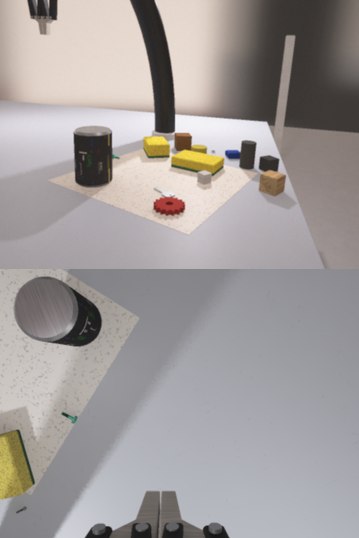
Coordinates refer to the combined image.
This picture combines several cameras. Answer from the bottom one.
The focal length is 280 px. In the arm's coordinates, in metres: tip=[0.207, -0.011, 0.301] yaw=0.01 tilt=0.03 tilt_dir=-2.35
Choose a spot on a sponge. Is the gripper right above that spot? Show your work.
Sponge: pixel (1, 466)
Spot straight below the gripper: (171, 409)
Error right in the picture ≈ -0.242 m
Error up in the picture ≈ -0.077 m
Picture right, in the arm's axes = (cos(yaw), sin(yaw)) = (cos(0.01), sin(0.01)) = (1.000, 0.010)
Picture up, in the arm's axes = (-sin(yaw), cos(yaw)) = (-0.010, 1.000)
Move = error right · picture right + error up · picture up = -0.242 · (1.000, 0.010) + (-0.077) · (-0.010, 1.000) = (-0.241, -0.079) m
Goal = tip + move = (0.207, -0.011) + (-0.241, -0.079) = (-0.034, -0.090) m
Length of the move = √((-0.241)² + (-0.079)²) = 0.254 m
Lined up (within 0.02 m)? 0.254 ≥ 0.02, so no
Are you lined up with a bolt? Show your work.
Bolt: pixel (70, 417)
Spot straight below the gripper: (171, 409)
Error right in the picture ≈ -0.153 m
Error up in the picture ≈ -0.010 m
Picture right, in the arm's axes = (cos(yaw), sin(yaw)) = (cos(0.01), sin(0.01)) = (1.000, 0.010)
Picture up, in the arm's axes = (-sin(yaw), cos(yaw)) = (-0.010, 1.000)
Move = error right · picture right + error up · picture up = -0.153 · (1.000, 0.010) + (-0.010) · (-0.010, 1.000) = (-0.153, -0.012) m
Goal = tip + move = (0.207, -0.011) + (-0.153, -0.012) = (0.054, -0.023) m
Length of the move = √((-0.153)² + (-0.012)²) = 0.153 m
Lined up (within 0.02 m)? 0.153 ≥ 0.02, so no
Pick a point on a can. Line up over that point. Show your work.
Can: pixel (55, 313)
Spot straight below the gripper: (171, 409)
Error right in the picture ≈ -0.128 m
Error up in the picture ≈ 0.128 m
Picture right, in the arm's axes = (cos(yaw), sin(yaw)) = (cos(0.01), sin(0.01)) = (1.000, 0.010)
Picture up, in the arm's axes = (-sin(yaw), cos(yaw)) = (-0.010, 1.000)
Move = error right · picture right + error up · picture up = -0.128 · (1.000, 0.010) + 0.128 · (-0.010, 1.000) = (-0.129, 0.127) m
Goal = tip + move = (0.207, -0.011) + (-0.129, 0.127) = (0.078, 0.116) m
Length of the move = √((-0.129)² + 0.127²) = 0.181 m
Lined up already (within 0.02 m)? 0.181 ≥ 0.02, so no
